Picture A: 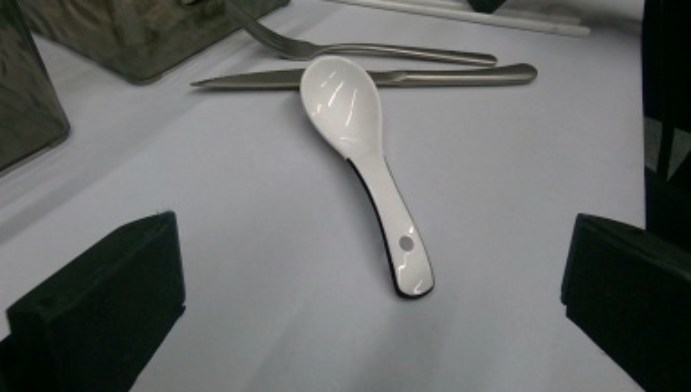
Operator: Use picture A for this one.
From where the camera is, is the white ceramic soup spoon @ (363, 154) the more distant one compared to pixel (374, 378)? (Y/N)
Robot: Y
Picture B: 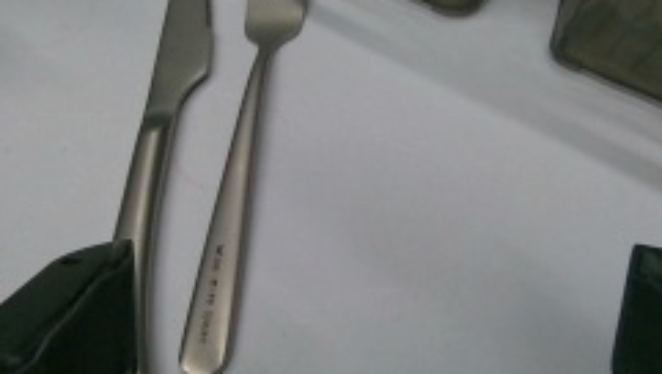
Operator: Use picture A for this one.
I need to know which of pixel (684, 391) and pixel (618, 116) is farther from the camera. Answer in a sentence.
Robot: Of the pair pixel (684, 391) and pixel (618, 116), the one farther out is pixel (618, 116).
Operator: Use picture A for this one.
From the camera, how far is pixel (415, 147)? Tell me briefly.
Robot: Along the camera's viewing axis, pixel (415, 147) is 22 cm out.
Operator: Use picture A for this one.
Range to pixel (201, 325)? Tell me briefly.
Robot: The depth of pixel (201, 325) is 14 cm.
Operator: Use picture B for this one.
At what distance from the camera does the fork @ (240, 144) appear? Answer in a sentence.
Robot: Judging by eye, the fork @ (240, 144) is 20 cm from the camera.
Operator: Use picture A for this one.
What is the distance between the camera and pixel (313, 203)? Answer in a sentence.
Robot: Seen from the camera, pixel (313, 203) lies at a depth of 18 cm.
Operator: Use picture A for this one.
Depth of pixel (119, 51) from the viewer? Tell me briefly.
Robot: Pixel (119, 51) lies at roughly 20 cm from the camera.
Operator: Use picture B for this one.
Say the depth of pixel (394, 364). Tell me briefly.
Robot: From the lens, pixel (394, 364) is about 15 cm away.
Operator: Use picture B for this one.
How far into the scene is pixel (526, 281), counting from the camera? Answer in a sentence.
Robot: Seen from the camera, pixel (526, 281) lies at a depth of 16 cm.
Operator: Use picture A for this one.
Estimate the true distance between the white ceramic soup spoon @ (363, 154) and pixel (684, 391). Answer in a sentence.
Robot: distance from the white ceramic soup spoon @ (363, 154) to pixel (684, 391) is roughly 14 cm
